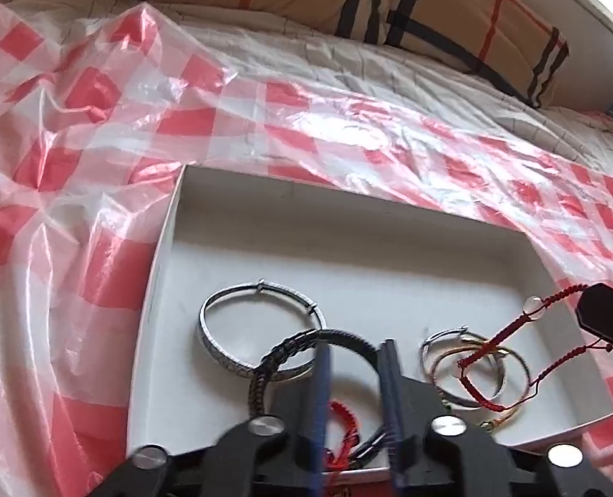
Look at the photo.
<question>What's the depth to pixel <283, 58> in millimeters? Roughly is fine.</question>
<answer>approx. 578 millimetres</answer>
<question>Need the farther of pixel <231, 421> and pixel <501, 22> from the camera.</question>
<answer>pixel <501, 22></answer>
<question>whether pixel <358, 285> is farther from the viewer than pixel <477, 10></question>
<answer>no</answer>
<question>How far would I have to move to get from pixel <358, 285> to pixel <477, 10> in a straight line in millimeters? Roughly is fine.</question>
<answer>approx. 852 millimetres</answer>
